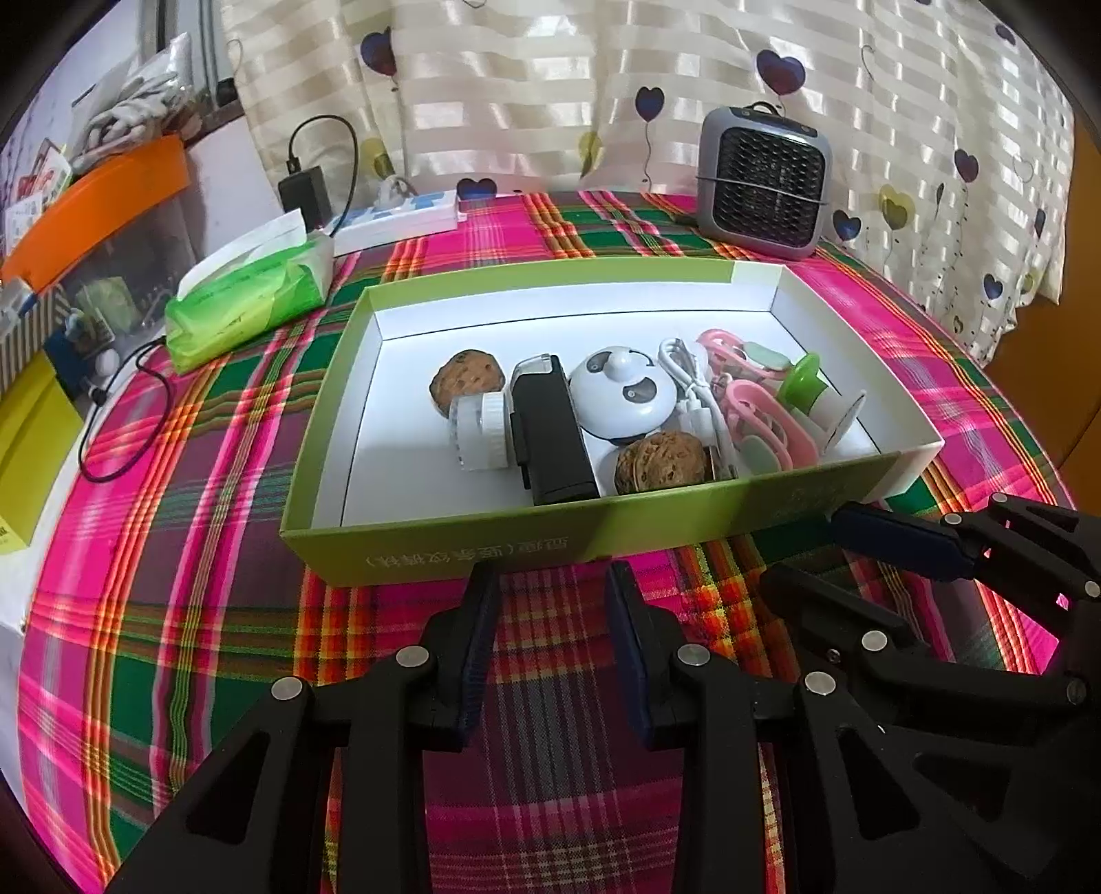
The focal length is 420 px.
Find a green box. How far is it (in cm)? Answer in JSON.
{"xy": [524, 544], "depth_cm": 11.8}
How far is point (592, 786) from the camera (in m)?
0.089
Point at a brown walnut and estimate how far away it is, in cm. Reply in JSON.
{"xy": [663, 461], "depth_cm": 12.3}
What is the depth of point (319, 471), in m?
0.129
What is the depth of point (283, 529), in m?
0.099
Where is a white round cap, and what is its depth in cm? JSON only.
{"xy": [479, 430], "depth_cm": 13.7}
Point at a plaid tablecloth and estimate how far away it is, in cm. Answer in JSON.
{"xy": [207, 482], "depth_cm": 15.8}
